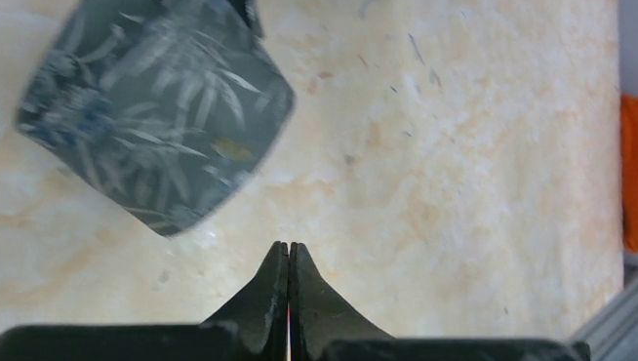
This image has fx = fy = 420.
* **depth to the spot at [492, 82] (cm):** 38
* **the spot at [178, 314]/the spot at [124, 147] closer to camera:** spot at [124, 147]
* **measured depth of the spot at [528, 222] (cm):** 43
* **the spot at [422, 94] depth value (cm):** 32
